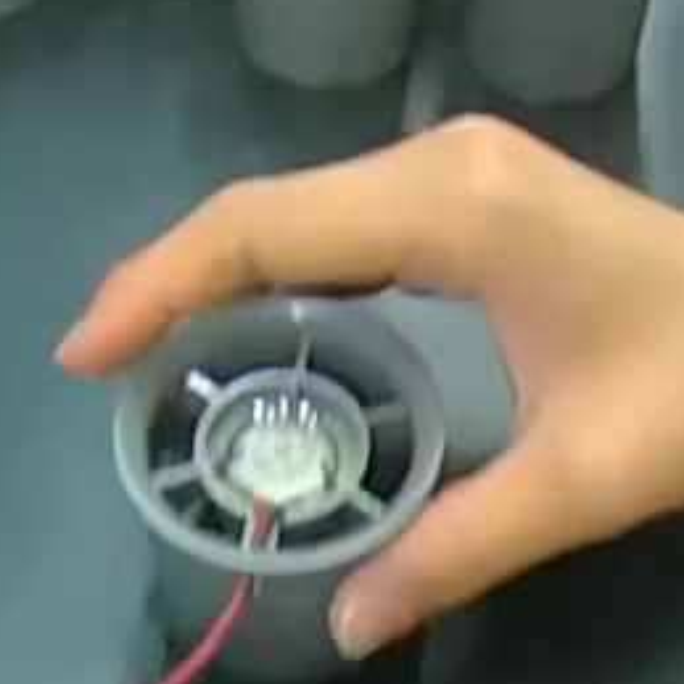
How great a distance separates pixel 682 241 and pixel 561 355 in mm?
37

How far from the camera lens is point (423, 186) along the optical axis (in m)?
0.238

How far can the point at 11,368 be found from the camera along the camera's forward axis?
438 millimetres

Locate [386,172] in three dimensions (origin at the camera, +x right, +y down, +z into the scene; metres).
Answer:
(0.007, -0.027, 0.240)

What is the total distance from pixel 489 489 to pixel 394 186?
0.173 feet

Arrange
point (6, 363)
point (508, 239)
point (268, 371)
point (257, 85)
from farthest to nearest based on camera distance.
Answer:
1. point (6, 363)
2. point (257, 85)
3. point (268, 371)
4. point (508, 239)

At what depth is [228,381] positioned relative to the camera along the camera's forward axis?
0.272m

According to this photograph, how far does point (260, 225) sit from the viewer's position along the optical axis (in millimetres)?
241

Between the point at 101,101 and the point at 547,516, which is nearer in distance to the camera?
the point at 547,516

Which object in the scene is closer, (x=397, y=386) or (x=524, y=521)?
(x=524, y=521)

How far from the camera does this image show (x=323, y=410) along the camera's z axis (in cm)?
27.3

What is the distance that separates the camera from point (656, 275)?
9.86 inches

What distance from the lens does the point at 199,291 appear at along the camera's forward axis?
248 millimetres

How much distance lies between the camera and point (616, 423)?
0.815ft

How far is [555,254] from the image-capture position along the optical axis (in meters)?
0.241

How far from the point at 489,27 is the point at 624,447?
6.54 inches

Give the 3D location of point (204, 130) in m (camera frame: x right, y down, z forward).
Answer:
(-0.036, -0.056, 0.399)

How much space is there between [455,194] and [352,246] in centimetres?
1.9

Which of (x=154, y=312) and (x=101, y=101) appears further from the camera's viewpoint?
(x=101, y=101)

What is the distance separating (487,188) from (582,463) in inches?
1.92

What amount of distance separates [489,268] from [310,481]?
54 mm

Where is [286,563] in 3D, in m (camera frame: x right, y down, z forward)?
(-0.009, 0.035, 0.243)

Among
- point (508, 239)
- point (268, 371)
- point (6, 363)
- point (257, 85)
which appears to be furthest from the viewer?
point (6, 363)
